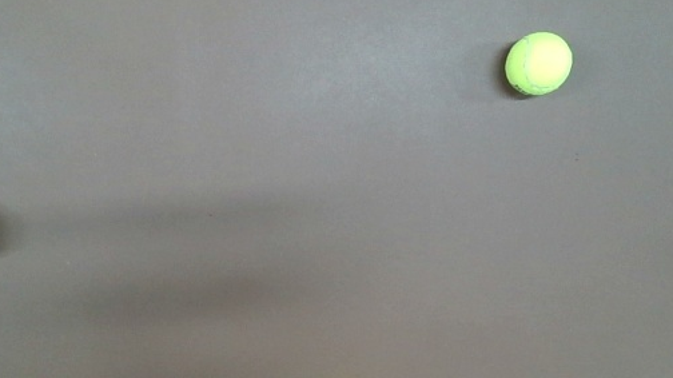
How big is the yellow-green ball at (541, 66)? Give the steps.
Actual size ≈ 6.4 cm
Edge pixels: (517, 42), (559, 84)
Size in the image = √((559 - 517)² + (84 - 42)²) = 59 px
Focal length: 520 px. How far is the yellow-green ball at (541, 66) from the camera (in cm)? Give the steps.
Distance = focal length × actual size / size in the image = 520 × 6.4 / 59 = 56.4 cm
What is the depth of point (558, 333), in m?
0.664
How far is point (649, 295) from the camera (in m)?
0.652
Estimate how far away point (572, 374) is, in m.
0.677
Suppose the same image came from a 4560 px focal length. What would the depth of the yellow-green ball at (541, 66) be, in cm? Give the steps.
Distance = focal length × actual size / size in the image = 4560 × 6.4 / 59 = 494.6 cm
